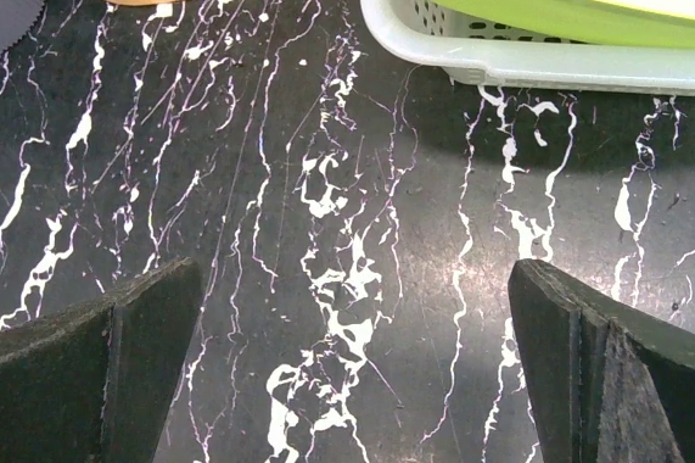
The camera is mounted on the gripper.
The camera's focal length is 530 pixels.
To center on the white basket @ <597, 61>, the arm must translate right.
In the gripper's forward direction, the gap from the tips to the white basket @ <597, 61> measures four inches.
